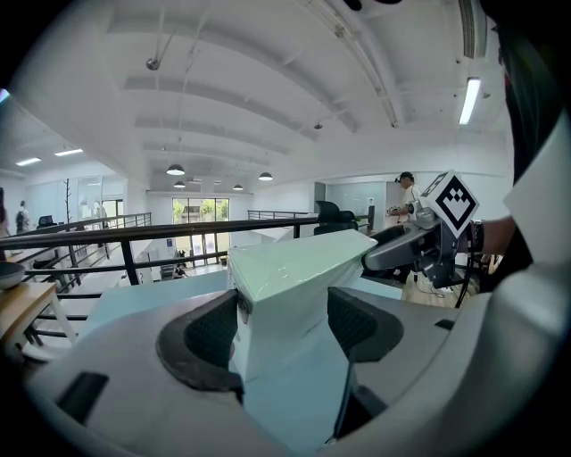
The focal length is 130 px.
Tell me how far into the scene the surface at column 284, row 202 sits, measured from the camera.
6100 mm.
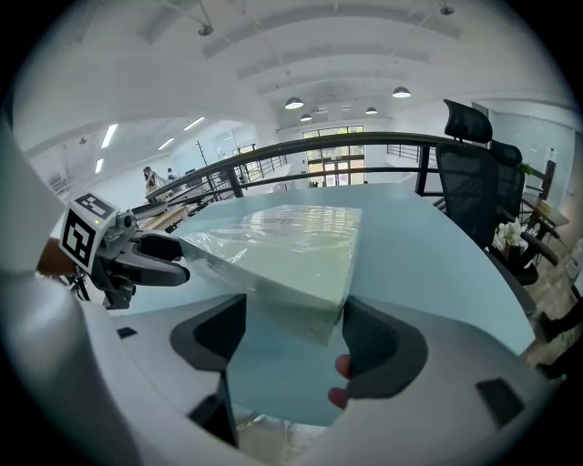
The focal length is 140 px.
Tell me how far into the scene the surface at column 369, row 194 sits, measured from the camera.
550 mm.
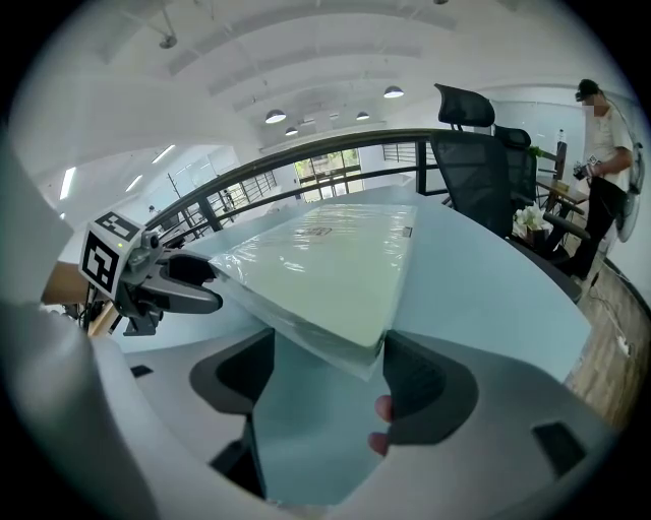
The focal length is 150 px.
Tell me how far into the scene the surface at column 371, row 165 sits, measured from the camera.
6581 mm.
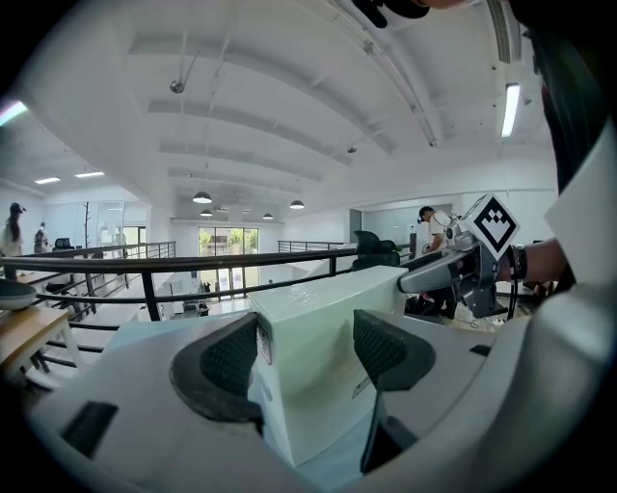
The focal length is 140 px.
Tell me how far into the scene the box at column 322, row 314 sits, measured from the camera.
92 mm.
